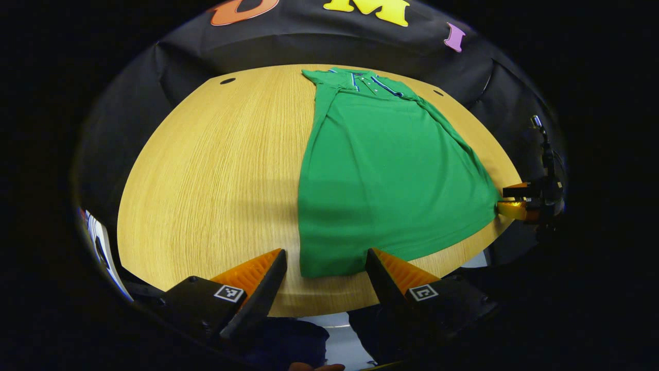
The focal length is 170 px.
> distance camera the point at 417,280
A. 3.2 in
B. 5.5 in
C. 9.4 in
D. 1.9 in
A. 3.2 in
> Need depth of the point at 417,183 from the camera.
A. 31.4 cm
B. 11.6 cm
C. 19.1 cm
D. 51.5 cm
C. 19.1 cm
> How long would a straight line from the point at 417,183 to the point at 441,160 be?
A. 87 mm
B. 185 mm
A. 87 mm
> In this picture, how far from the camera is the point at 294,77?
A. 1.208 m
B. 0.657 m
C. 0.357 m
C. 0.357 m
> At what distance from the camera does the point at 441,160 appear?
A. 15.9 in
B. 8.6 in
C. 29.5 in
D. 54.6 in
B. 8.6 in
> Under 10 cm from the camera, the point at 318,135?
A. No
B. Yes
A. No
